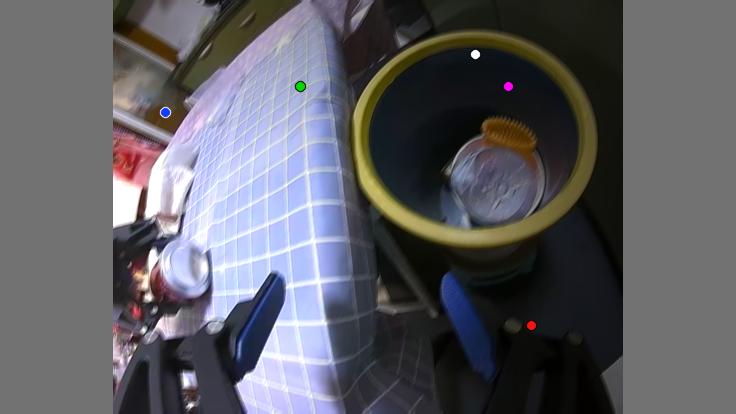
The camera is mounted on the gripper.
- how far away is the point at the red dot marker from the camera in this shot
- The distance between the lens and the point at the red dot marker is 22.9 inches.
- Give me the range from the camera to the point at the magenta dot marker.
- In camera coordinates, the point at the magenta dot marker has a depth of 9.1 inches.
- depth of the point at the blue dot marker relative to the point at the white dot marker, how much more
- Taking the point at the white dot marker as the reference, the point at the blue dot marker is farther away by 30.4 inches.
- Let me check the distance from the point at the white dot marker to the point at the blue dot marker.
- distance from the point at the white dot marker to the point at the blue dot marker is roughly 61.9 inches
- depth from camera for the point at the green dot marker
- The point at the green dot marker is at a depth of 9.2 inches.
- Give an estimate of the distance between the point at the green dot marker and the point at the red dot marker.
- Straight-line distance, the point at the green dot marker to the point at the red dot marker: 33.7 inches.
